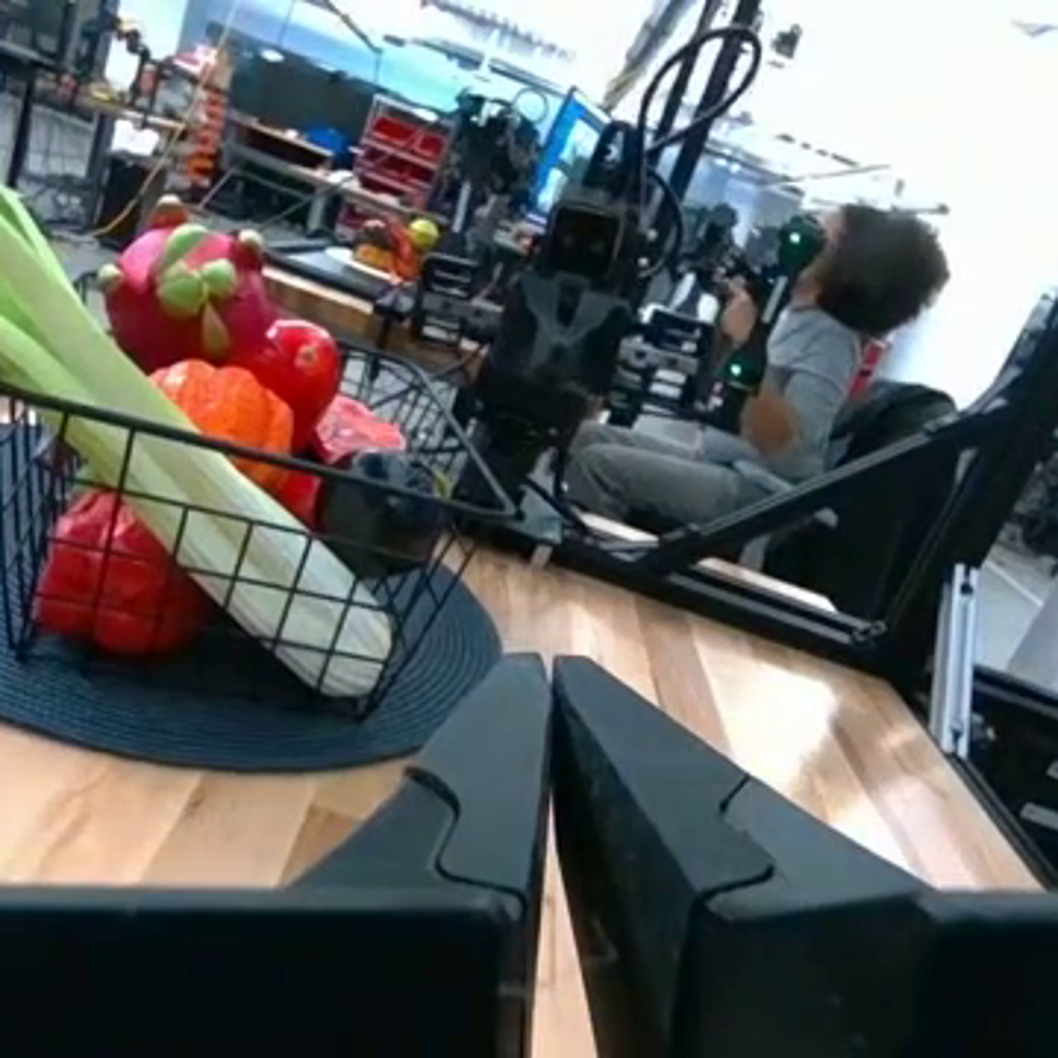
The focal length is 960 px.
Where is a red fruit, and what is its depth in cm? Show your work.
Pixel: (298, 365)
Edges: (270, 330), (325, 410)
Apparent size = sqrt((325 - 270)**2 + (410 - 330)**2) = 97 px
Actual size ~ 4.8 cm
Distance = focal length * actual size / apparent size = 960 * 4.8 / 97 = 47.5 cm
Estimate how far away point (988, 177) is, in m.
4.754
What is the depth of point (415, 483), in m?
0.458
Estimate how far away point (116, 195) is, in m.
5.440
